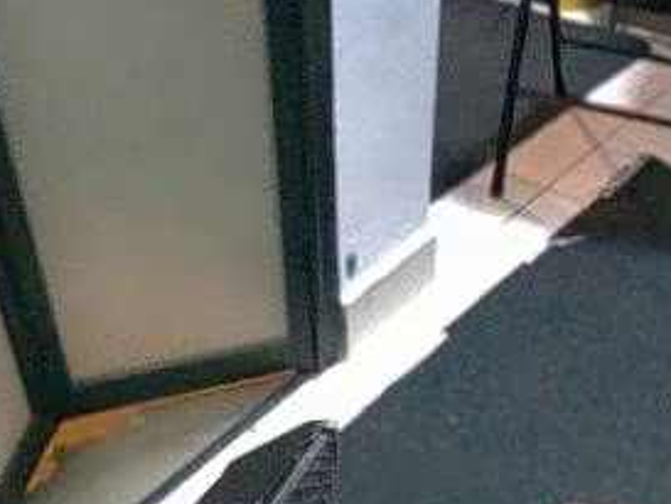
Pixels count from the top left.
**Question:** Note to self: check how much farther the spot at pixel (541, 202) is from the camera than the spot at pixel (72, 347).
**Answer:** 41.3 centimetres.

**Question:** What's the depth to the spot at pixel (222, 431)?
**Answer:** 117.4 centimetres.

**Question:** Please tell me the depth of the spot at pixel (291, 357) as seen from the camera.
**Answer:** 124.2 centimetres.

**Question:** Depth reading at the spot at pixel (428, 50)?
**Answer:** 118.2 centimetres.

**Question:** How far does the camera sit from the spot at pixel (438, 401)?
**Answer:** 119.5 centimetres.

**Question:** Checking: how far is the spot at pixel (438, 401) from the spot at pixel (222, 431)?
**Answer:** 25.5 centimetres.

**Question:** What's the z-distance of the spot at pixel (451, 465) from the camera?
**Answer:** 110.8 centimetres.

